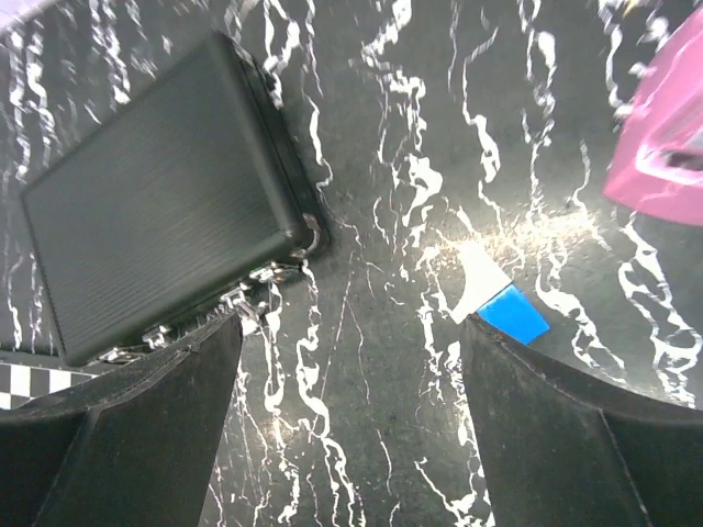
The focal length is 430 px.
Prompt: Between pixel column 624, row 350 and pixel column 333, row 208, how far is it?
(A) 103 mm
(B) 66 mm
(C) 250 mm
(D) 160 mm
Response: (C) 250 mm

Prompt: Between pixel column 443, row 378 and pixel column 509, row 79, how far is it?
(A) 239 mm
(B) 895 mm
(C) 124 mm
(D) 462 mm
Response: (A) 239 mm

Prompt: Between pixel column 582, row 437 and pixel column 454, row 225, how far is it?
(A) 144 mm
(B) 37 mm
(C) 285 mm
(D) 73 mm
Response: (C) 285 mm

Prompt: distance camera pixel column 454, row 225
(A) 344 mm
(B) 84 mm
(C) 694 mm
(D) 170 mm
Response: (A) 344 mm

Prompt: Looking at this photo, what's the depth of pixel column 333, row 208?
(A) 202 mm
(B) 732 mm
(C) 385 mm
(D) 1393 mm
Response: (C) 385 mm

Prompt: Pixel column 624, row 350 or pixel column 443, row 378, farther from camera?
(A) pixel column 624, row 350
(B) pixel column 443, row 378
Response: (B) pixel column 443, row 378

